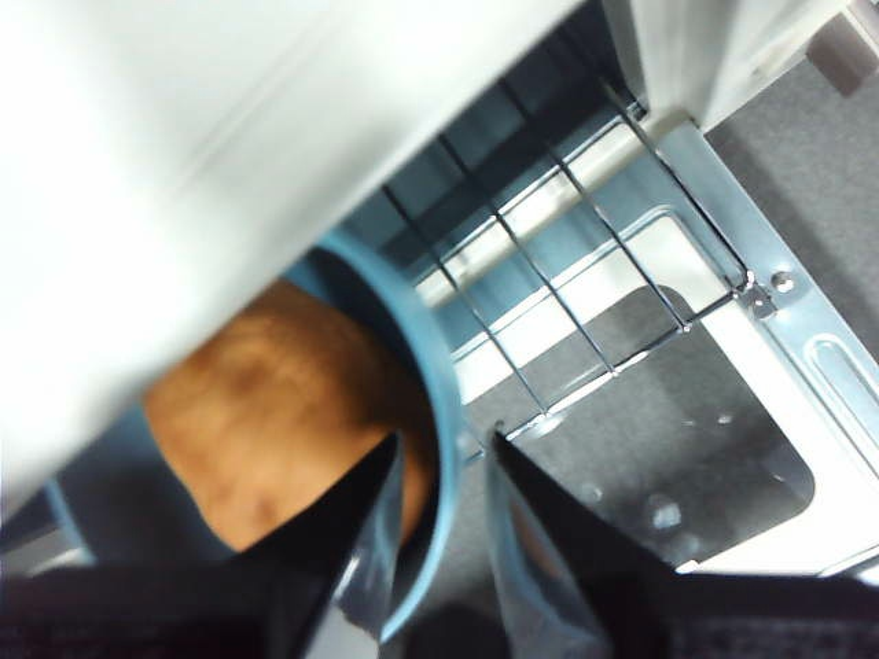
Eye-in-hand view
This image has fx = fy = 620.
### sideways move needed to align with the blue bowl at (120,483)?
10.0 cm left

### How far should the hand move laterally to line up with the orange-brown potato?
3.8 cm left

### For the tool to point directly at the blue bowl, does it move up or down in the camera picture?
down

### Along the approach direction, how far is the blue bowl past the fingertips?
roughly 4.3 cm

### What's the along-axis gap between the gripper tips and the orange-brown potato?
roughly 1.1 cm

